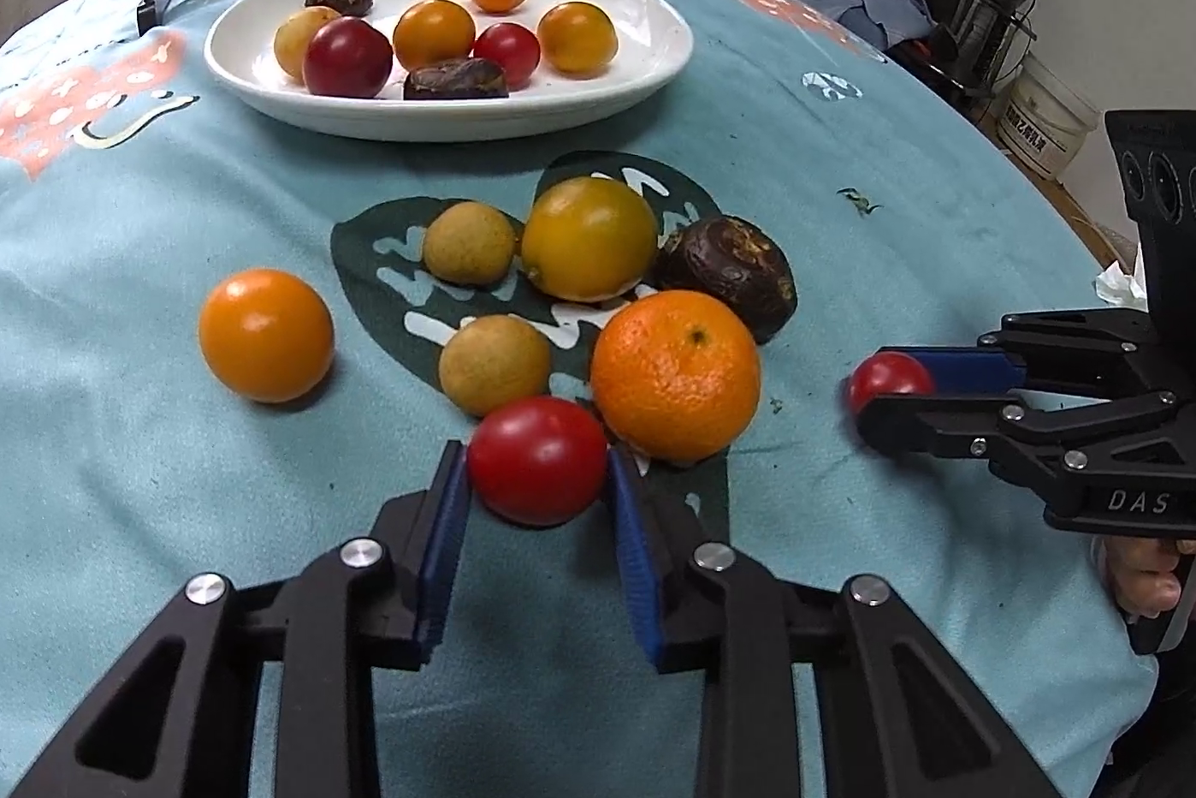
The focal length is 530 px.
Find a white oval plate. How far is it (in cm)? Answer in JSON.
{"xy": [451, 122], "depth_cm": 17.0}
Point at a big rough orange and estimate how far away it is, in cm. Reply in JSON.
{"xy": [675, 375], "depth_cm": 11.6}
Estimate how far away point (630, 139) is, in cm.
22.6
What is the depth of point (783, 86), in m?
0.281
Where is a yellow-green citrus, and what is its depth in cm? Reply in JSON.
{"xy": [589, 238], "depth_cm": 14.5}
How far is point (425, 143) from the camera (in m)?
0.202
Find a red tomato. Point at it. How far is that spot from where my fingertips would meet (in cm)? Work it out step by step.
Where the fingertips would meet: pixel (534, 459), depth ≈ 13.1 cm
Red tomato: pixel (536, 456), depth ≈ 10.7 cm
Ahead = object depth − fingertip depth = 10.7 − 13.1 = -2.4 cm
Right of the fingertips ≈ 0.0 cm
Down from the fingertips ≈ -0.7 cm
Straight-line distance = √(ahead² + right² + down²) = √((-2.4)² + 0.0² + (-0.7)²) = 2.5 cm
